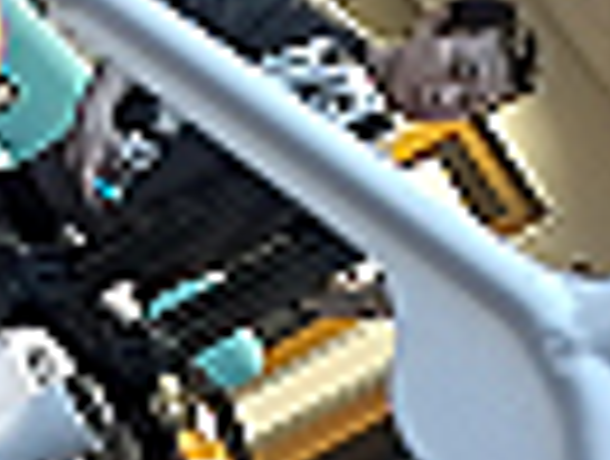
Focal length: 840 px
The distance from the camera to the point at (258, 23) is 1.36 m.
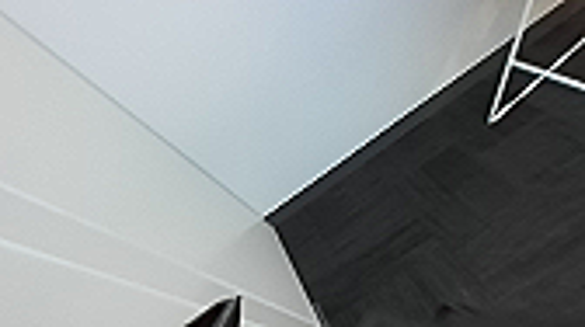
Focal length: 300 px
The distance from the camera to the point at (492, 33) is 1.26 m.
